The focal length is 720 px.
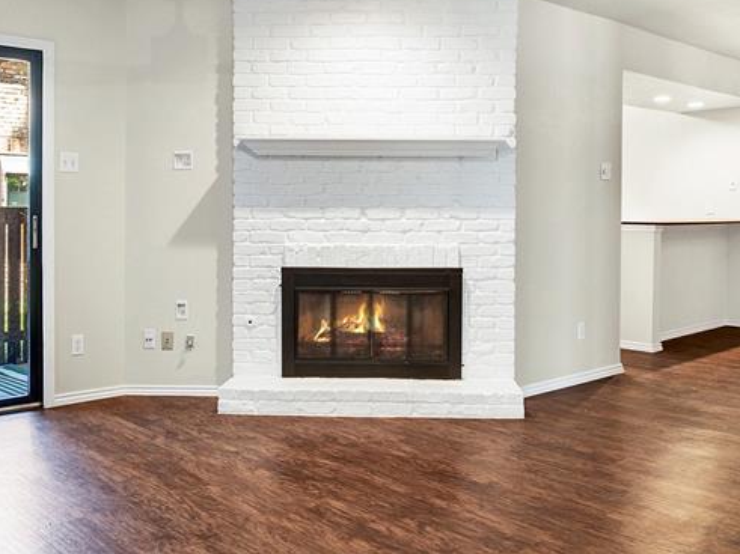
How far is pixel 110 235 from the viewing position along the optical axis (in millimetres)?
4695

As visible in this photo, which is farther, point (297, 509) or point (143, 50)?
point (143, 50)

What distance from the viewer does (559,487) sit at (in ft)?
10.6

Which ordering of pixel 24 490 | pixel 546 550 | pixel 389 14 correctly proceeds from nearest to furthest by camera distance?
pixel 546 550 < pixel 24 490 < pixel 389 14

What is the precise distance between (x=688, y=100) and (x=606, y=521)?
16.2 feet

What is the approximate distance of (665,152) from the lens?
24.3ft

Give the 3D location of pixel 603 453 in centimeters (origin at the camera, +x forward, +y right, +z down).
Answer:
(367, 117, 88)

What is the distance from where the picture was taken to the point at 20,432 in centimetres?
405

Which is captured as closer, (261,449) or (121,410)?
(261,449)

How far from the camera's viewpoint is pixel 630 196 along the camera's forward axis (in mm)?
7436

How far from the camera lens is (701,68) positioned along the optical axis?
6.00 m

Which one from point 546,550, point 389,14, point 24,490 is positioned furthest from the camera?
point 389,14

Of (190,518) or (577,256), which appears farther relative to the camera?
(577,256)

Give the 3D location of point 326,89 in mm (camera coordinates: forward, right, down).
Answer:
(4345, -268, -1160)

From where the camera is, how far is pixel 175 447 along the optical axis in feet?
12.4

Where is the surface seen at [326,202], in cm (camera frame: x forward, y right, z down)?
(450, -27, -48)

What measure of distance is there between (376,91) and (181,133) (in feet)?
4.29

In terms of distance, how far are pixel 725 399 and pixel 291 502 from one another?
3.05 m

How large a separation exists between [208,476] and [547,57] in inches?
130

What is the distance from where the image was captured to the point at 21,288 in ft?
15.1

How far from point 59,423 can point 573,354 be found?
333cm

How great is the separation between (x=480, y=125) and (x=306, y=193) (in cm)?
115

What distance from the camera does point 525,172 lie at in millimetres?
4624
